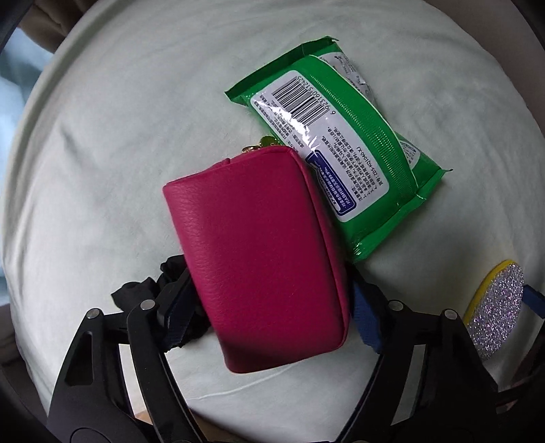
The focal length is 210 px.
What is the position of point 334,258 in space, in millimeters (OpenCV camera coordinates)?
(28, 20, 88)

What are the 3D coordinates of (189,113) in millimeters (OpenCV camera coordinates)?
(-60, -72, 132)

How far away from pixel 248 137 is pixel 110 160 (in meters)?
0.126

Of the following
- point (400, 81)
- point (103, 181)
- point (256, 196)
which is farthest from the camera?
point (103, 181)

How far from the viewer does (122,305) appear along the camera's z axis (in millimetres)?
111

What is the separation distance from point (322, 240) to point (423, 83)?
6.32 inches

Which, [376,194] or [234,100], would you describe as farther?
[234,100]

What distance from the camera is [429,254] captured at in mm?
109

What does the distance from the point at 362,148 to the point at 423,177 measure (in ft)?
0.133

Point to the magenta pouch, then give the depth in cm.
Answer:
[258, 262], 8.5 cm

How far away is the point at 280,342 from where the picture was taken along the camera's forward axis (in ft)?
0.276

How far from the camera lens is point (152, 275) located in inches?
5.07

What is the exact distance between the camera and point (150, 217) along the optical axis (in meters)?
0.131

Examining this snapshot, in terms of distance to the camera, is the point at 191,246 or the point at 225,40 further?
the point at 225,40

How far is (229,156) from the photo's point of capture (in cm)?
12.7

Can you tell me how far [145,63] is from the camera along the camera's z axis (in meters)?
0.141

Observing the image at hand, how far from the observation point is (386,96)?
117mm

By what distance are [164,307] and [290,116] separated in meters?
0.107
